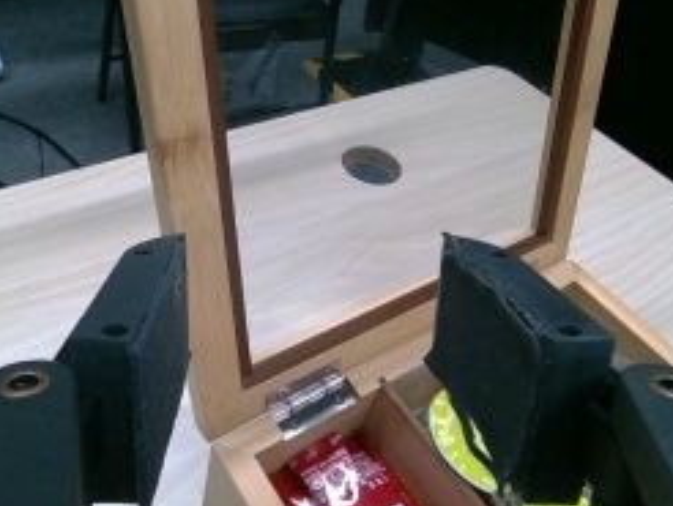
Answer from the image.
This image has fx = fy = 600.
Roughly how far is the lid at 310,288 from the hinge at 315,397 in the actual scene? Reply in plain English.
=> Close to 4.8 centimeters.
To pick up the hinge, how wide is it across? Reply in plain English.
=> 1.9 centimeters
